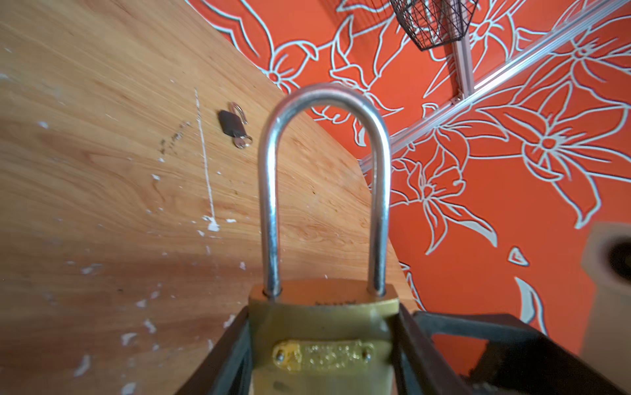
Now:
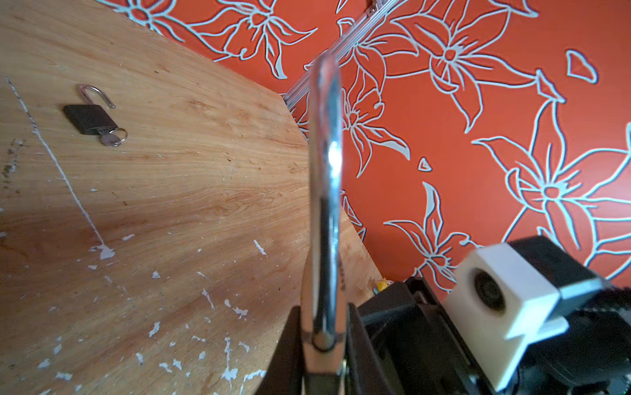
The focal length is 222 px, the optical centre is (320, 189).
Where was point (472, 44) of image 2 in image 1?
[578, 136]
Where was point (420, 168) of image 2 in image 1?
[511, 259]
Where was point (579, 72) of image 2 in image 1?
out of view
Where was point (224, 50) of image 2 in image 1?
[322, 113]
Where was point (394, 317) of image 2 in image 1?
moved
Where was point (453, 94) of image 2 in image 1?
[555, 182]
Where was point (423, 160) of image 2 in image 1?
[515, 250]
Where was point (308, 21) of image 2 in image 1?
[396, 101]
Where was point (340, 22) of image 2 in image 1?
[425, 106]
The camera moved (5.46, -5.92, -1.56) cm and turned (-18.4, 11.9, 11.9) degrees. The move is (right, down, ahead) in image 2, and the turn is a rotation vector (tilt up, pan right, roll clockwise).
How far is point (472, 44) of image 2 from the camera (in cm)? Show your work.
Match in image 1: (578, 136)
Lens distortion: small, but non-square pixels can throw off triangulation
Estimated depth ≈ 57.1 cm
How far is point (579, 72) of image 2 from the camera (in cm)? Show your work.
Match in image 1: out of view, so can't triangulate
Estimated depth ≈ 48.9 cm
